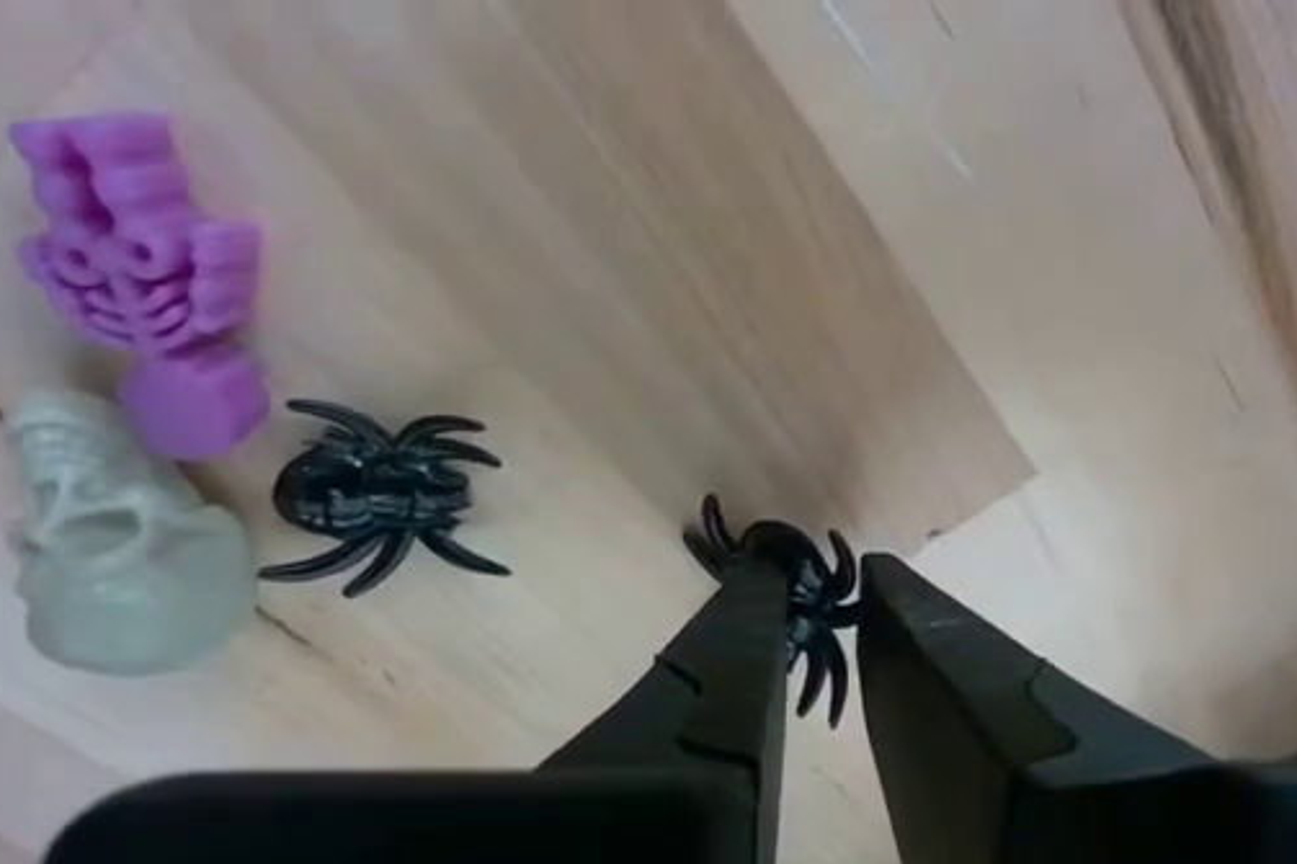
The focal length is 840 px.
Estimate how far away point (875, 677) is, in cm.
9.5
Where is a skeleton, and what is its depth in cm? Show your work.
Position in the image: (137, 566)
Edges: (130, 437), (135, 674)
Span in the image = sqrt((135 - 130)^2 + (674 - 437)^2) = 237 px
Actual span ≈ 2.7 cm
Distance = focal length * actual span / span in the image = 840 * 2.7 / 237 = 9.6 cm
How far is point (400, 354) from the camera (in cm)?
9.7
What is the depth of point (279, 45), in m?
0.081
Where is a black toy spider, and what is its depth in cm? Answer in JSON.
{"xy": [372, 488], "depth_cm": 10.1}
